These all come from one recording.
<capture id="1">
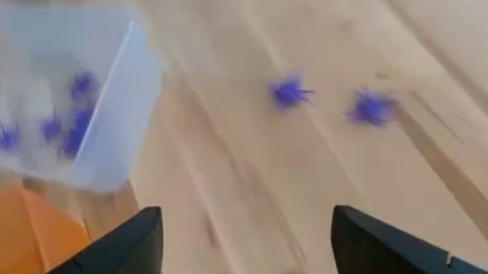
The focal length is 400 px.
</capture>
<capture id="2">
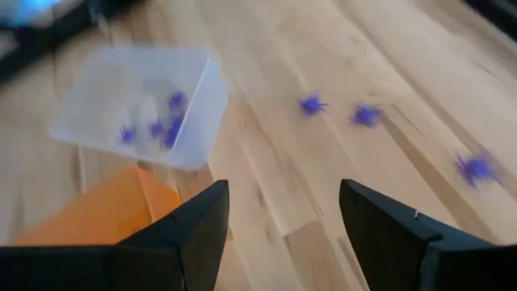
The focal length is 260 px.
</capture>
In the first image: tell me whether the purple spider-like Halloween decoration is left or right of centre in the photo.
Left
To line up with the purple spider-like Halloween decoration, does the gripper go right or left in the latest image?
Left
